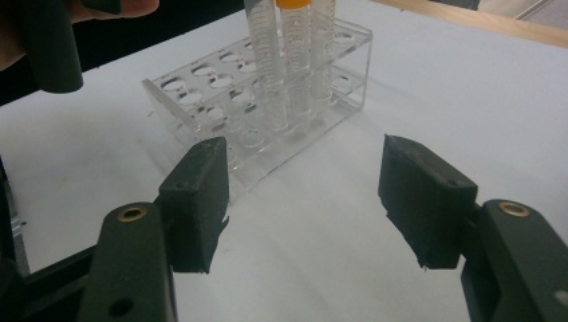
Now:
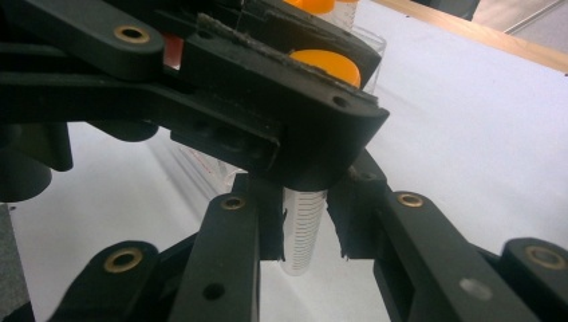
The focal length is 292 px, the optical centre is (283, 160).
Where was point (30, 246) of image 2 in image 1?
[38, 257]
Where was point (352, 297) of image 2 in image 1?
[354, 290]
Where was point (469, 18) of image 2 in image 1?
[474, 8]
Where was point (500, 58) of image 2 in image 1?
[499, 41]
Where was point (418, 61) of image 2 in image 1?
[414, 51]
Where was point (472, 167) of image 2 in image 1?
[474, 151]
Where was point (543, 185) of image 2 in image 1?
[552, 165]
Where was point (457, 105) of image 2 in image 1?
[456, 91]
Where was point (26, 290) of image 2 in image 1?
hidden
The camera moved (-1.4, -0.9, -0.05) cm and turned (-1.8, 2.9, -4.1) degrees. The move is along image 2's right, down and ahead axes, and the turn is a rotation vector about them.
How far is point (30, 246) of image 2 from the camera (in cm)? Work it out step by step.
Match in image 1: (38, 257)
Lens distortion: small
Corrected for the turn = (38, 257) rotated by (1.8, -2.9, 4.1) degrees = (8, 232)
Disparity in x = 8 - 30 = -22 px
Pixels from centre = 8 - 283 = -275 px
Depth = (focal length * move right - pixels from centre * move ahead) / disparity = (292 * (-1.4) - (-275) * (-0.05)) / (-22) = (-408.8 - 13.75) / (-22) = -422.55 / (-22) = 19.2 cm
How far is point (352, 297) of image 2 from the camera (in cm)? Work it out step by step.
Match in image 1: (354, 290)
Lens distortion: small
Corrected for the turn = (354, 290) rotated by (1.8, -2.9, 4.1) degrees = (329, 282)
Disparity in x = 329 - 352 = -23 px
Pixels from centre = 329 - 283 = 46 px
Depth = (focal length * move right - pixels from centre * move ahead) / disparity = (292 * (-1.4) - 46 * (-0.05)) / (-23) = (-408.8 - (-2.3)) / (-23) = -406.5 / (-23) = 17.7 cm
